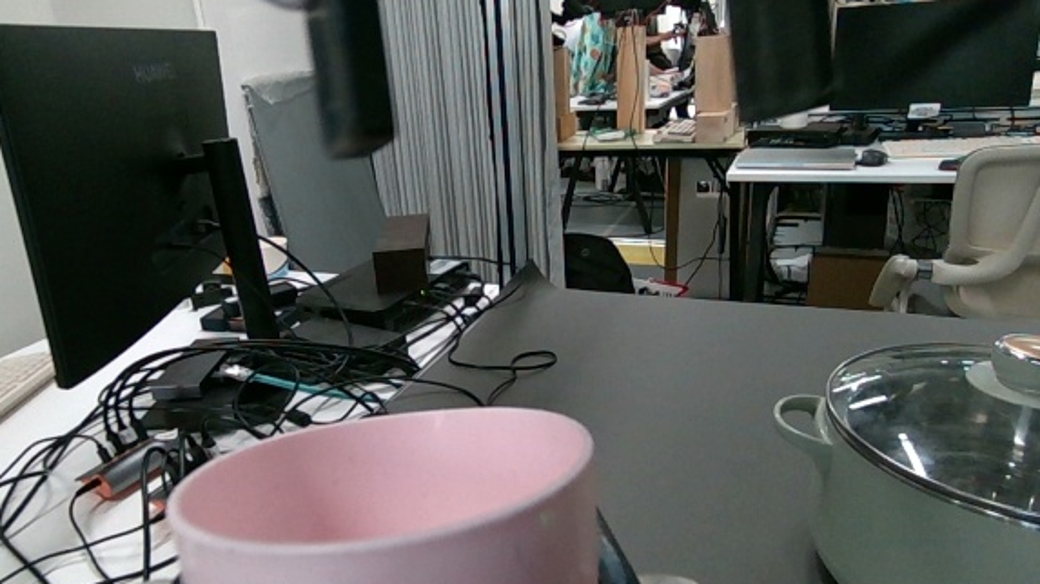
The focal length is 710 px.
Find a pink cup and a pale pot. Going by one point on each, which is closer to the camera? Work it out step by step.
Pink cup: pixel (389, 550), depth ≈ 9.1 cm
Pale pot: pixel (941, 523), depth ≈ 41.9 cm
Compare the depths: 9.1 < 41.9
Closer: pink cup
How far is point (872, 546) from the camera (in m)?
0.47
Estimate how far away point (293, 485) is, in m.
0.15
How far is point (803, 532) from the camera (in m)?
0.59
